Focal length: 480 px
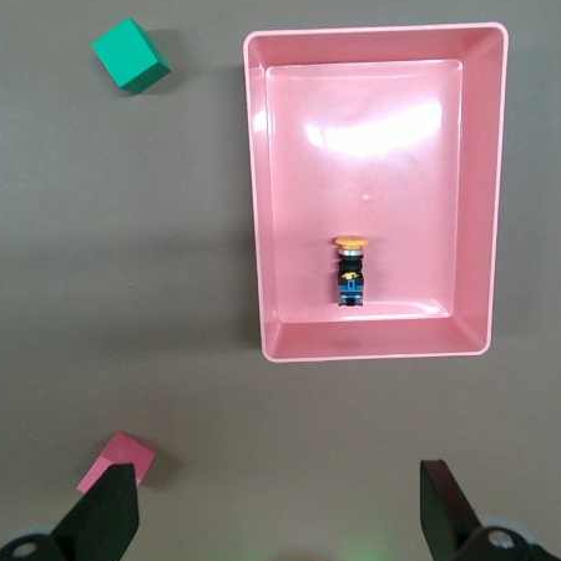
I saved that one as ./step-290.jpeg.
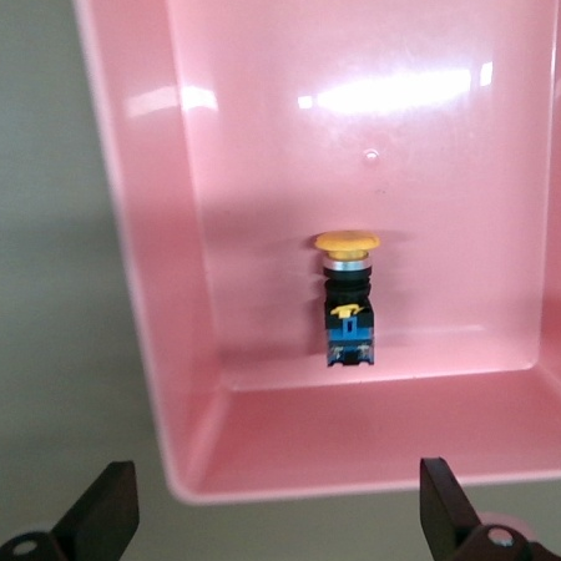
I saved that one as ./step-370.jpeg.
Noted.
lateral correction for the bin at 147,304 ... Left: 0.064 m
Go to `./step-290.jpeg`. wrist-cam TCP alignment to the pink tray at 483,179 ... Right: 0.190 m, then up: 0.137 m
